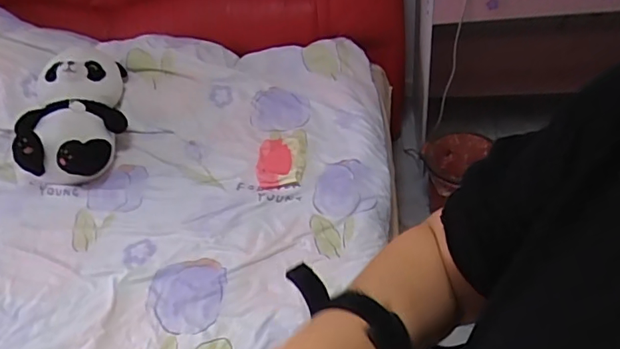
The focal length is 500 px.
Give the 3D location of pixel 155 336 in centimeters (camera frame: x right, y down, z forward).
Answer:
(-31.6, 33.1, 102.8)

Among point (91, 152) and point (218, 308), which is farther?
point (91, 152)

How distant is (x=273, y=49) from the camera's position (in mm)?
1609

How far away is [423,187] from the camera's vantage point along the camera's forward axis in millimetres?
1899

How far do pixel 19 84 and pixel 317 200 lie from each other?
3.220 ft

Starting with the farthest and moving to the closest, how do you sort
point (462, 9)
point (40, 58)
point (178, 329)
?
point (40, 58) → point (462, 9) → point (178, 329)

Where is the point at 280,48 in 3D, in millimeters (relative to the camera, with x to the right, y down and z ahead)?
(-94, -397, 1589)

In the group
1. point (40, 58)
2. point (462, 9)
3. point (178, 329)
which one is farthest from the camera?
point (40, 58)

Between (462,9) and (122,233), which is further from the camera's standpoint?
(462,9)

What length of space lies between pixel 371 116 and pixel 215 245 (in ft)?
1.888

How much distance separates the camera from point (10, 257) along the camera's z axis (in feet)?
3.969

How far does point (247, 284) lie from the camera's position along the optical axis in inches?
42.69

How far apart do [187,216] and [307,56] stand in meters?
0.629

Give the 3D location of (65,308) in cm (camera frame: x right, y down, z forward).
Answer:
(-53.7, 29.3, 110.2)

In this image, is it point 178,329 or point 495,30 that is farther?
point 495,30

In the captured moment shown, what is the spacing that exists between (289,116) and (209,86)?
11.83 inches

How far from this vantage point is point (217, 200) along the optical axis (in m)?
1.259

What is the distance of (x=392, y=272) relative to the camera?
37.2cm

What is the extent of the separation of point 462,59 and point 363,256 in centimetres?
77.3

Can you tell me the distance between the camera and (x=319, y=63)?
60.71 inches

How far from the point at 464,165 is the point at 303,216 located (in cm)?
67.9

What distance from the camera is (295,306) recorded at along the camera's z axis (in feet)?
3.376

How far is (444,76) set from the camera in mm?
1635
